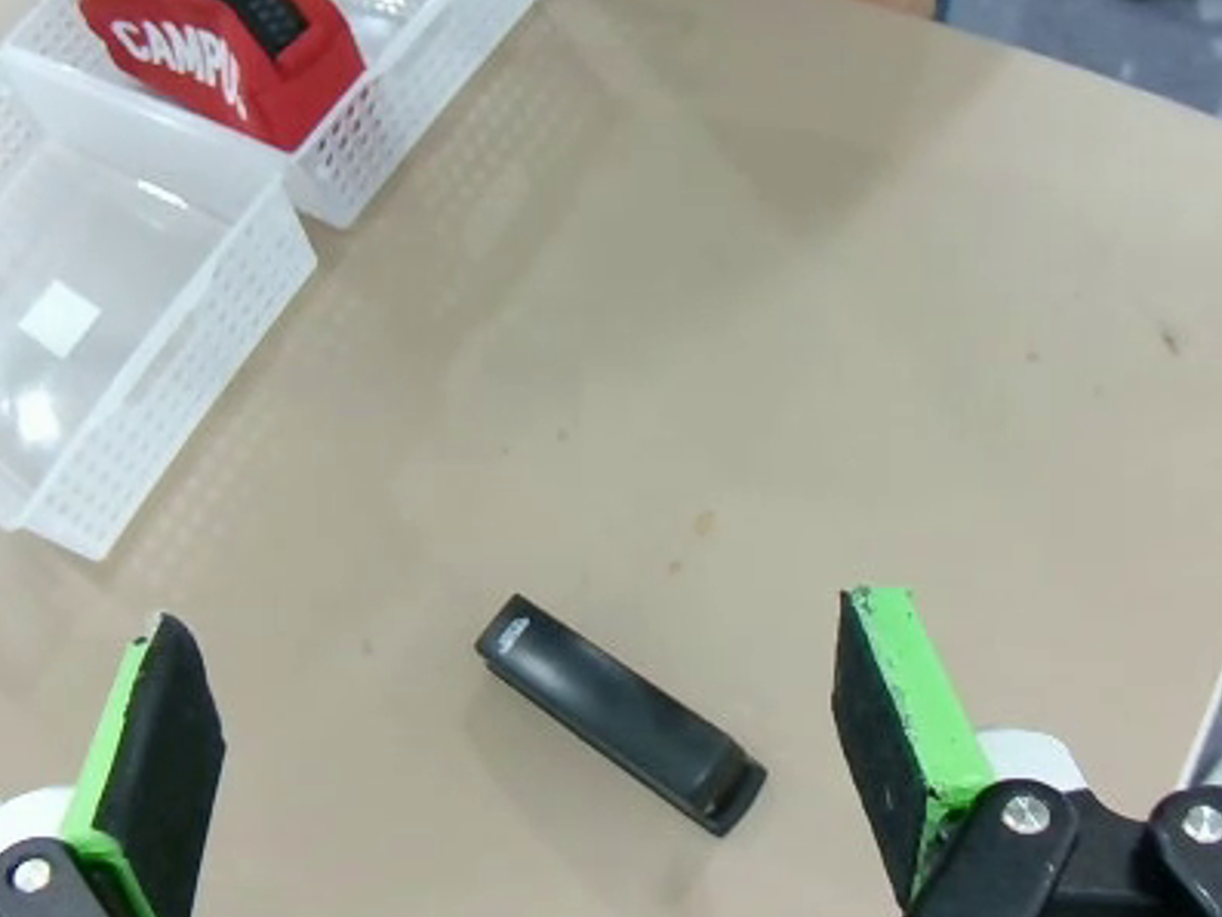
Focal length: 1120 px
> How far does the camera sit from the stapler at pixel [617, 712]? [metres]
Looks like 0.390 metres.
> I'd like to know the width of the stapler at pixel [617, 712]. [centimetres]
About 3.3 centimetres.
